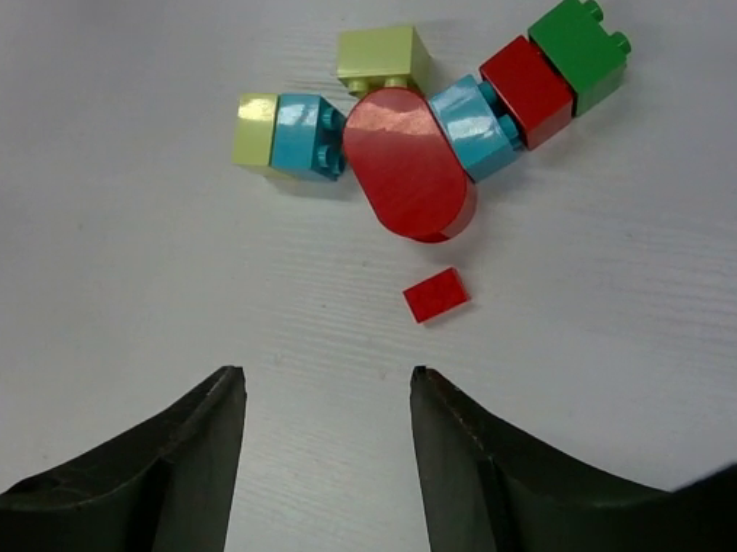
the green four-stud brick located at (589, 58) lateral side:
right
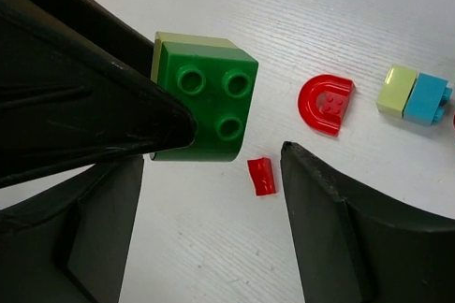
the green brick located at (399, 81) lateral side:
right
